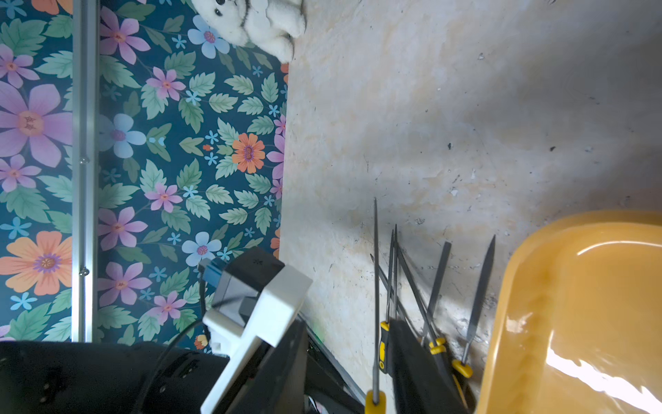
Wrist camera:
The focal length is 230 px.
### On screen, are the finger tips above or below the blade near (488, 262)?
Below.

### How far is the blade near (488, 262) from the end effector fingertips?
18.0 centimeters.

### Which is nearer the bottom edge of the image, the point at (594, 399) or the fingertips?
The point at (594, 399).

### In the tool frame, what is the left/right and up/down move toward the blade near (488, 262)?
Right 13.5 centimeters and down 5.4 centimeters.

